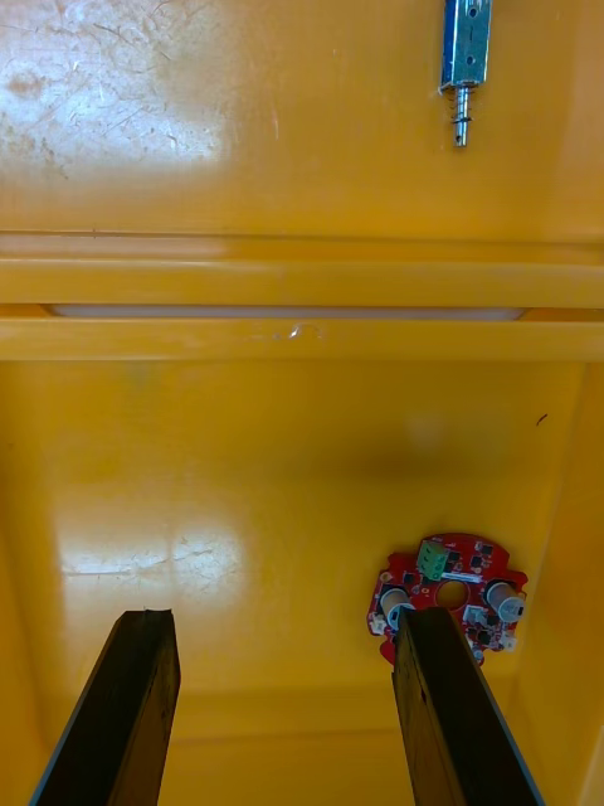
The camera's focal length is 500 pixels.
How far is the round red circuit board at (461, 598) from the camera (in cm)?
27.2
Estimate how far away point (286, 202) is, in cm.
21.4
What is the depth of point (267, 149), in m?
0.207
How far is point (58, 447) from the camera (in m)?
0.243
